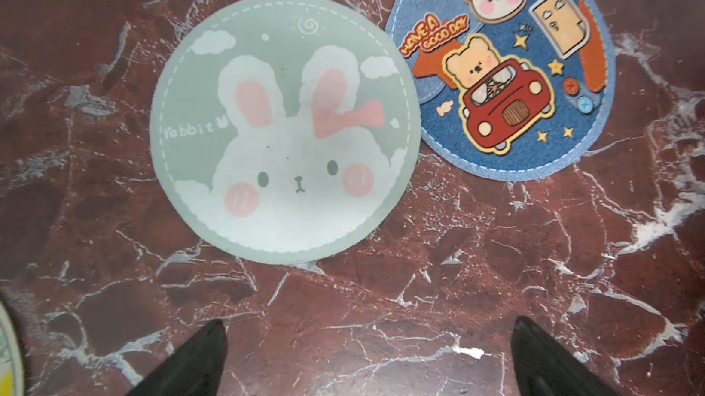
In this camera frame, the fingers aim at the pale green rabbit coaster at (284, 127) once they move up.
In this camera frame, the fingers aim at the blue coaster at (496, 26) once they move up.
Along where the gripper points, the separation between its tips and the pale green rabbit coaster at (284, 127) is twelve centimetres.
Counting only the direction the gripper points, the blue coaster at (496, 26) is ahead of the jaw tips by eighteen centimetres.
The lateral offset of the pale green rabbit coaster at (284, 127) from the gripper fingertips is six centimetres to the left.
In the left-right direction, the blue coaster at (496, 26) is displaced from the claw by ten centimetres to the right.
